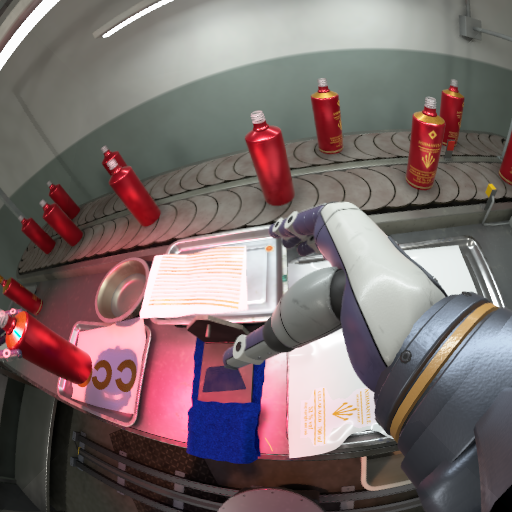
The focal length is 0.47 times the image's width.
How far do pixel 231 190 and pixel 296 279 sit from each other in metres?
0.351

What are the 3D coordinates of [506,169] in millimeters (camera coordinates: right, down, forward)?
(759, -262, 417)

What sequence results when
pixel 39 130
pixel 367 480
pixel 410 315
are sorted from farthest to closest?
pixel 39 130, pixel 367 480, pixel 410 315

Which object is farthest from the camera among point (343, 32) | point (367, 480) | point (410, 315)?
point (343, 32)

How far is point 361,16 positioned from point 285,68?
39.5 cm

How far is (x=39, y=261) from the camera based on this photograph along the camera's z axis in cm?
88.3

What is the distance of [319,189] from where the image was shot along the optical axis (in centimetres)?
60.8

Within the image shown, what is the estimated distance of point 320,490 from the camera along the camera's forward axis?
69.4cm

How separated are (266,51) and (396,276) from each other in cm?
101.7

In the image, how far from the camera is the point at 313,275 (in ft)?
0.340

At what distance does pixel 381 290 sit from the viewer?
74mm

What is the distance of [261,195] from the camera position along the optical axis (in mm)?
653

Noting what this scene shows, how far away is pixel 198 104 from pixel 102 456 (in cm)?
207.3

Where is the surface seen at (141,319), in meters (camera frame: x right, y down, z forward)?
(-0.284, 0.158, 0.543)

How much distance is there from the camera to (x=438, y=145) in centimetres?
40.3

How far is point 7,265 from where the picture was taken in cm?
126.2

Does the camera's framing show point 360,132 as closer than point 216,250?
No

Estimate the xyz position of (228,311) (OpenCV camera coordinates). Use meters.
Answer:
(-0.054, 0.109, 0.468)

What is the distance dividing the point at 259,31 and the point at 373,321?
1.033 metres

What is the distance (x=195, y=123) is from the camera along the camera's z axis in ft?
3.194

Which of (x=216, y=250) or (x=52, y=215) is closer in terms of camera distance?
(x=216, y=250)

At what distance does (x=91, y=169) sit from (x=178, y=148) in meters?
0.596

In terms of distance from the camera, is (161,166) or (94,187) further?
(94,187)
